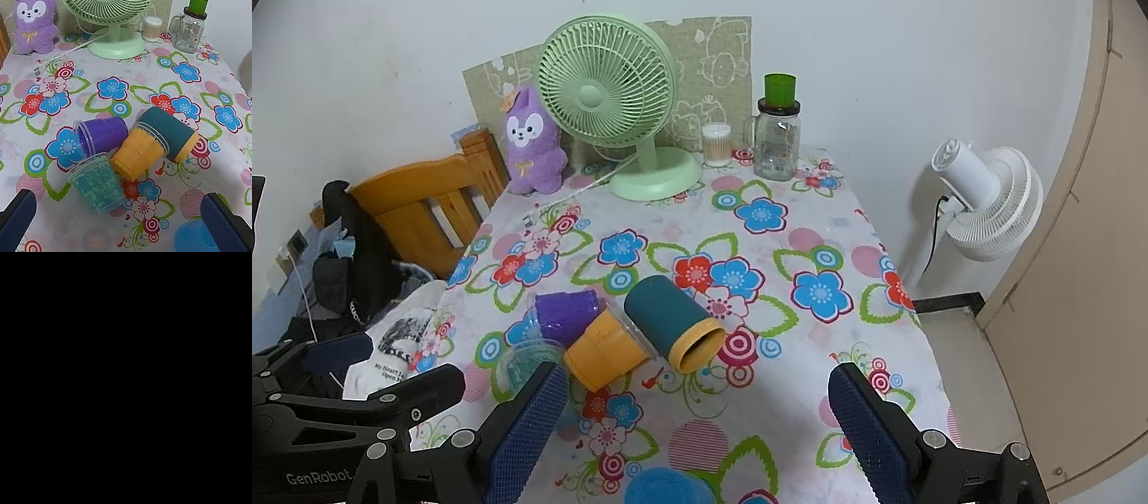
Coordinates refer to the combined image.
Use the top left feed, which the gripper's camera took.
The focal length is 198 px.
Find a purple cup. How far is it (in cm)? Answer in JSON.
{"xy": [104, 133], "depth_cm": 32.1}
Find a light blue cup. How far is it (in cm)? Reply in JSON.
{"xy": [192, 240], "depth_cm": 21.9}
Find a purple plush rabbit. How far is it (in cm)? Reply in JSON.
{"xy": [34, 19], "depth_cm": 45.5}
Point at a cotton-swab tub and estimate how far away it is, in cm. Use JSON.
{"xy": [153, 29], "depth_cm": 55.6}
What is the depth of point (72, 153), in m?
0.366
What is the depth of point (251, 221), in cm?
29.3
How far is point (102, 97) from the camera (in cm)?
44.6
